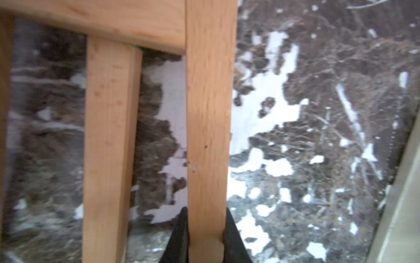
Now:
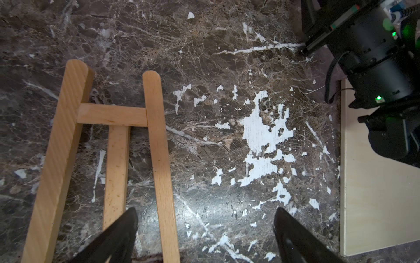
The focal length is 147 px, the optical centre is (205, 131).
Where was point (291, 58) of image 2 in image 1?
out of view
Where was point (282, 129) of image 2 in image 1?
[272, 100]
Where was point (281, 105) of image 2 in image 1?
[280, 36]
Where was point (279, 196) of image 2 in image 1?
[244, 239]
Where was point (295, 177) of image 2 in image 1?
[286, 206]
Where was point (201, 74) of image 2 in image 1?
out of view
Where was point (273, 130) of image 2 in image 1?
[247, 102]
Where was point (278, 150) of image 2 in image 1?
[254, 151]
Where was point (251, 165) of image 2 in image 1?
[181, 181]
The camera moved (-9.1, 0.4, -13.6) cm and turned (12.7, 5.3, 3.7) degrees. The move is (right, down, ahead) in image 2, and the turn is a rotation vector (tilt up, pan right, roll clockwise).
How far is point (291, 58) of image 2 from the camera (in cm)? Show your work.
In image 1: out of view, so can't triangulate
Depth by eye ≈ 24.9 cm
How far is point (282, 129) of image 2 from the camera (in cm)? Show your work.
In image 1: (272, 100)
Lens distortion: small
Corrected for the turn = (272, 100) rotated by (-12.7, -5.3, -3.7) degrees = (254, 130)
Shift in x = 254 − 282 = -28 px
Pixels from centre = 254 − 205 = 49 px
Depth = (focal length × move right − pixels from centre × move ahead) ÷ shift = (147 × (-9.1) − 49 × (-13.6)) ÷ (-28) = (-1337.7 − (-666.4)) ÷ (-28) = -671.3 ÷ (-28) = 24.0 cm
